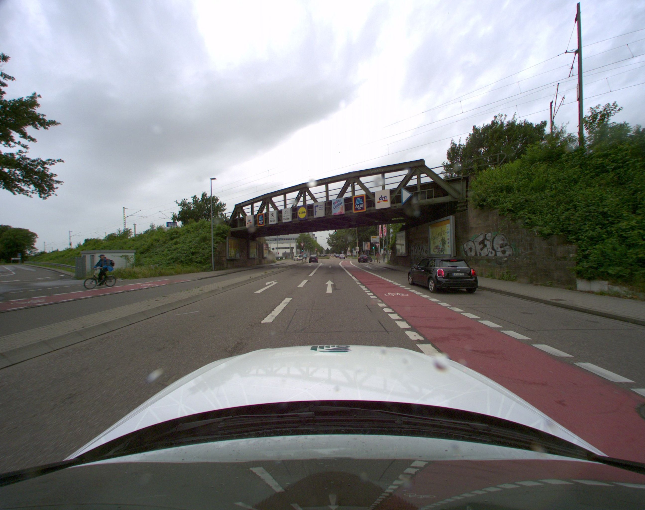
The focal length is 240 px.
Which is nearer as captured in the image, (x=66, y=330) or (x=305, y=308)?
(x=66, y=330)

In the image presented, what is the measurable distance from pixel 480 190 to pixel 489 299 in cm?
871

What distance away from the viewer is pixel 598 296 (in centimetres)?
729

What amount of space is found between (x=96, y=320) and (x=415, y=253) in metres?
24.0

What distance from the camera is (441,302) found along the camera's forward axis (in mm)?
7660

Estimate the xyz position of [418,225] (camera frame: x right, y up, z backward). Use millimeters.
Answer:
(10450, 3150, -27527)

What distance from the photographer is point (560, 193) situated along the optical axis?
1081cm

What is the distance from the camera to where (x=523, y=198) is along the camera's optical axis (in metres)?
11.6

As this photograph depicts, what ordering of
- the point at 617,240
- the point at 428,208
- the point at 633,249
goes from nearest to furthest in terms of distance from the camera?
the point at 633,249, the point at 617,240, the point at 428,208

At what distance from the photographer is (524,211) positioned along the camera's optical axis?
10882 millimetres

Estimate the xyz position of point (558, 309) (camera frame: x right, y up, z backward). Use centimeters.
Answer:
(624, -149, -652)

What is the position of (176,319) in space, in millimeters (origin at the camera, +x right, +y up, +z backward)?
(-3660, -1580, -5849)

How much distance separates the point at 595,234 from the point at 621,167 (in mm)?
4574

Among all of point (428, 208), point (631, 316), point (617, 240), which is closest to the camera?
point (631, 316)

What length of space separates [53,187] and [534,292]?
80.9 ft

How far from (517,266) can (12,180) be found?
88.5 feet

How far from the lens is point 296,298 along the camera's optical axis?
8671 mm

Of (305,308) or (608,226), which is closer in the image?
(305,308)

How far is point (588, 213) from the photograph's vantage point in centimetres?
915

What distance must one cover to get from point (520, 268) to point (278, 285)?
1139 cm

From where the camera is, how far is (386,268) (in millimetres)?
27843

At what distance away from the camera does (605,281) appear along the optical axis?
7581 mm

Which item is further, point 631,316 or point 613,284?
point 613,284
